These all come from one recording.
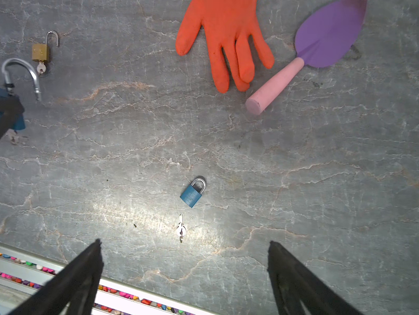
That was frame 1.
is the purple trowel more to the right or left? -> right
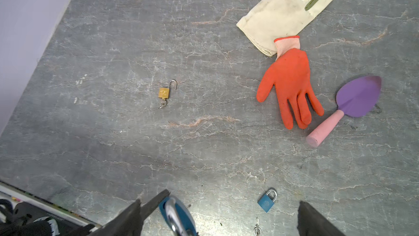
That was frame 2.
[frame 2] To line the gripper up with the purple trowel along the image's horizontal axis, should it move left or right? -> right
